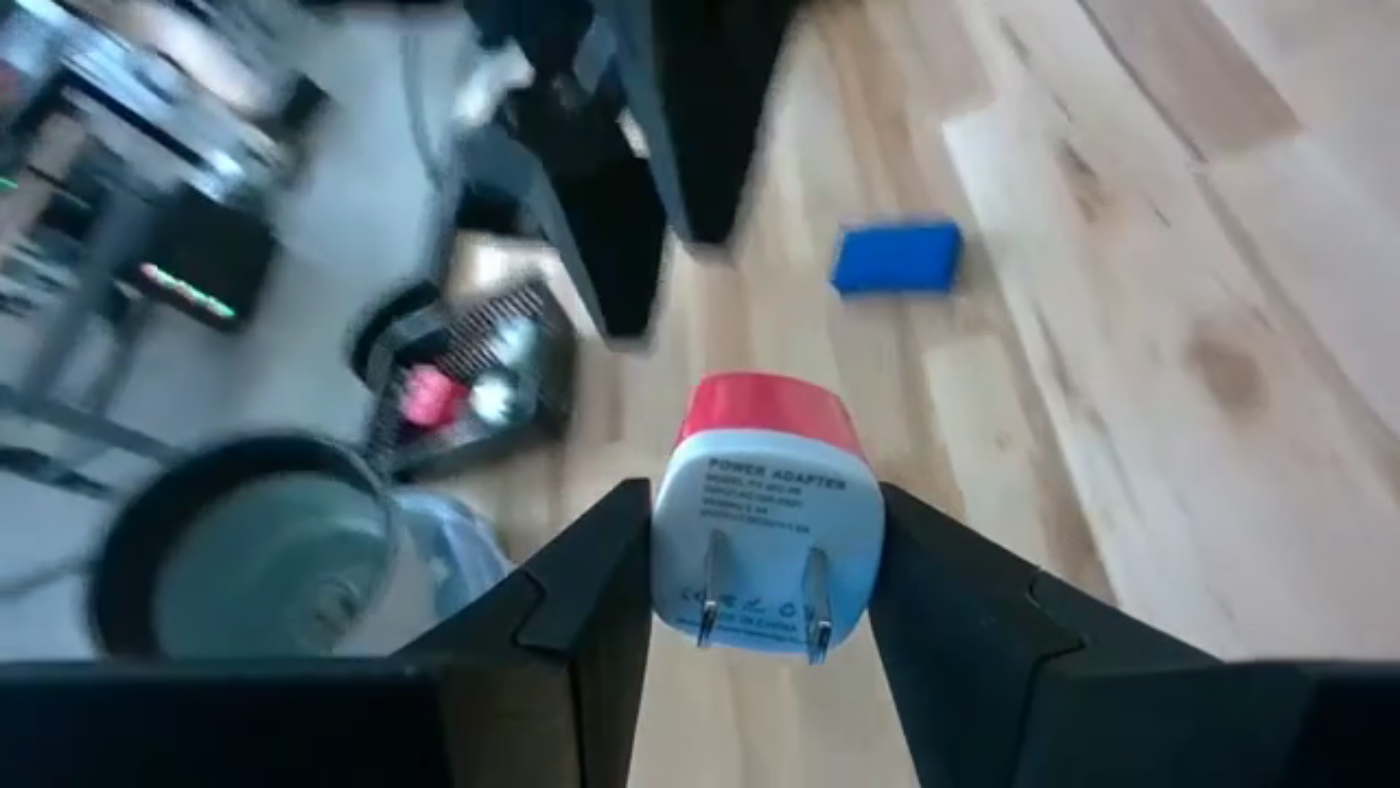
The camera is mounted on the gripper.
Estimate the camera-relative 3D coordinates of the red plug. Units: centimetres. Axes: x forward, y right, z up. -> [48.2, -18.4, 0.5]
